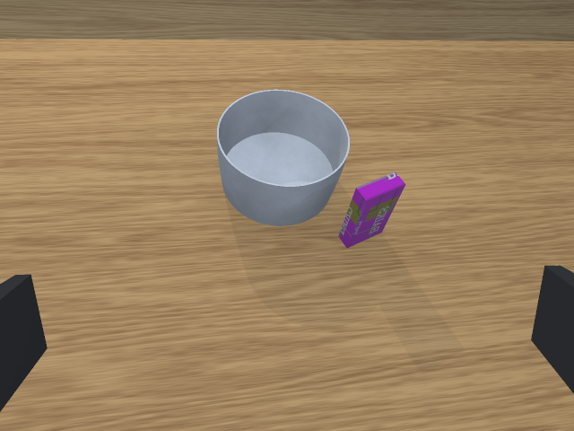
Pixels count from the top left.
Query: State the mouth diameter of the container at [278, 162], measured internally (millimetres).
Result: Approximately 86 mm.
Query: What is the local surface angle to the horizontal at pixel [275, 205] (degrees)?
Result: Approximately 87°.
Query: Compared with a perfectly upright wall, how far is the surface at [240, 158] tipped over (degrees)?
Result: Approximately 90°.
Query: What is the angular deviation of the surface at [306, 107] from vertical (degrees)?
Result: Approximately 2°.
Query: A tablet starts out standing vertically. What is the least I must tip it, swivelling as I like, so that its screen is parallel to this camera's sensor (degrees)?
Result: Approximately 54°.
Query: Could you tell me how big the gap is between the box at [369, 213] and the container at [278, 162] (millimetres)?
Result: Approximately 20 mm.
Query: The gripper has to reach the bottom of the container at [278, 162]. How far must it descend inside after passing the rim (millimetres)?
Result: Approximately 40 mm.
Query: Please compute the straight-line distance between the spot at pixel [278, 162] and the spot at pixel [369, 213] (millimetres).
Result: Approximately 89 mm.
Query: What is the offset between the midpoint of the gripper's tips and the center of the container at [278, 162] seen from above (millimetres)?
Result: Approximately 186 mm.
